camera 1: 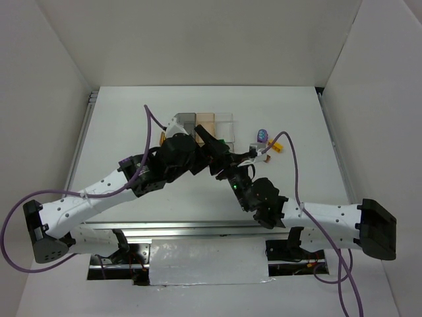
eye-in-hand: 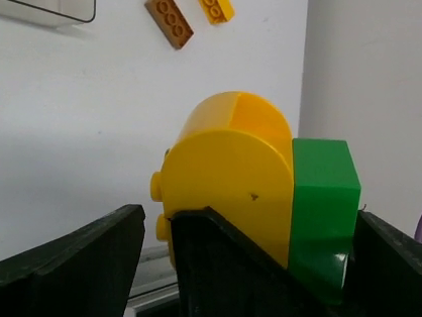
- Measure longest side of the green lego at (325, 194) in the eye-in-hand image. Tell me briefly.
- 2.1 in or so.
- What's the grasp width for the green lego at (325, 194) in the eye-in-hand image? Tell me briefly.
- I'd estimate 0.7 in.
